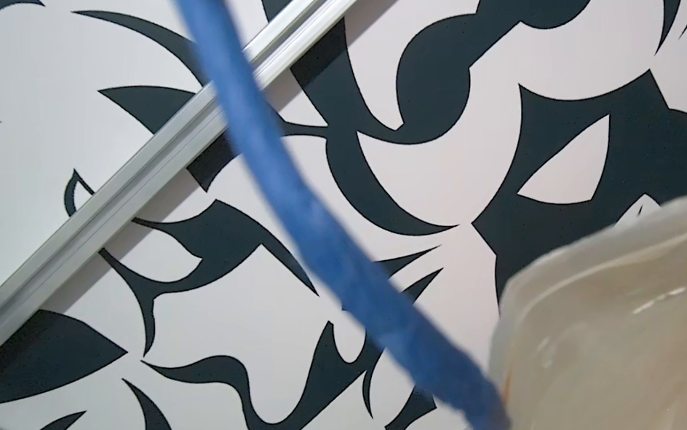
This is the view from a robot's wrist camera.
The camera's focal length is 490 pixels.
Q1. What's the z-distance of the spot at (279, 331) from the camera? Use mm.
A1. 509mm.

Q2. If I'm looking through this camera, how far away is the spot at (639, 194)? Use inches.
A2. 18.2in.

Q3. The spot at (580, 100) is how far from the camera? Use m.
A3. 0.440m.

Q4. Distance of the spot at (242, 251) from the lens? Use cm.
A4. 48.3cm.

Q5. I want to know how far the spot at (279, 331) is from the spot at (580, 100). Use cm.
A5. 36.3cm.

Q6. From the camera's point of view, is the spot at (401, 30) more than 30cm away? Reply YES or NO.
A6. YES.

